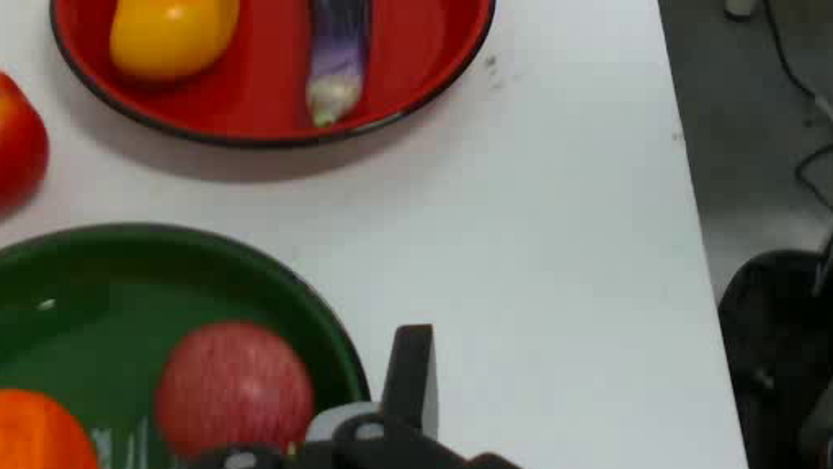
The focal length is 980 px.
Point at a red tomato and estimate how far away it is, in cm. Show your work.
Location: (7, 142)
Edges: (7, 77), (7, 208)
Span in the image = 208 - 77 = 131 px
Actual span ≈ 6.2 cm
Depth = focal length × actual span / span in the image = 980 × 6.2 / 131 = 46.4 cm
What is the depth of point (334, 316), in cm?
42.6
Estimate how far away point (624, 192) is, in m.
0.526
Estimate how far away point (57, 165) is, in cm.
51.5
